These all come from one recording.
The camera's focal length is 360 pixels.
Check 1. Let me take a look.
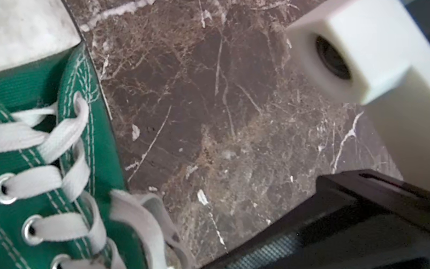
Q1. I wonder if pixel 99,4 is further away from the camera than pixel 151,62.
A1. No.

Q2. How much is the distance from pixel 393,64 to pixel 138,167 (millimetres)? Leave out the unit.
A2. 126

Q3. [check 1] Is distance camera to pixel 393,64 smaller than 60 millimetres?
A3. No.

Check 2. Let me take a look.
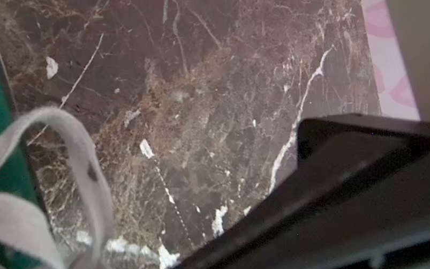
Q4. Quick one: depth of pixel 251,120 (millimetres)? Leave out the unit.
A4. 293

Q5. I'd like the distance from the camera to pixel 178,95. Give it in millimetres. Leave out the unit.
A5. 216

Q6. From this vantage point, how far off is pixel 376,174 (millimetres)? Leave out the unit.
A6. 107

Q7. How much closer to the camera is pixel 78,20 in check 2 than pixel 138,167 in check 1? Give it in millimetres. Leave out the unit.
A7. 53

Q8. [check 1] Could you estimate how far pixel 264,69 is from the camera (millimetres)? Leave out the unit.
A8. 335

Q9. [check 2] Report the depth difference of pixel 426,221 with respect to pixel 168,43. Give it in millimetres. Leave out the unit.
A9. -126

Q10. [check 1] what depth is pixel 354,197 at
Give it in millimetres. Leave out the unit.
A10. 169

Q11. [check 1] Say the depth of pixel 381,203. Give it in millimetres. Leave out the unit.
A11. 159

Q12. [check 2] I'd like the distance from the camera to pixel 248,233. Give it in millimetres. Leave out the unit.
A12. 92

